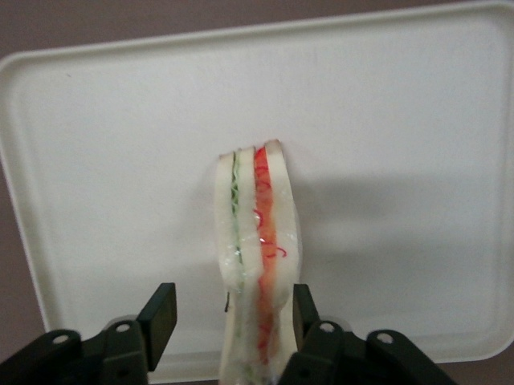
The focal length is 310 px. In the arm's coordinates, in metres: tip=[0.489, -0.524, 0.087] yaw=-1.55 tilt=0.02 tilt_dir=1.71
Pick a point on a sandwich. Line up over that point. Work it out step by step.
Sandwich: at (254, 257)
Going straight down, the gripper lands at: (238, 284)
Offset right in the image ≈ 0.009 m
Offset up in the image ≈ 0.014 m
Image right, in the arm's axes = (cos(yaw), sin(yaw)) = (cos(-1.55), sin(-1.55)) = (0.021, -1.000)
Image up, in the arm's axes = (-sin(yaw), cos(yaw)) = (1.000, 0.021)
Move = offset right × image right + offset up × image up = 0.009 × (0.021, -1.000) + 0.014 × (1.000, 0.021) = (0.014, -0.009) m
New position = tip + move = (0.489, -0.524) + (0.014, -0.009) = (0.503, -0.533) m
Distance to move = √(0.014² + (-0.009)²) = 0.017 m
Lined up before the move (within 0.02 m)? 0.017 < 0.02, so yes
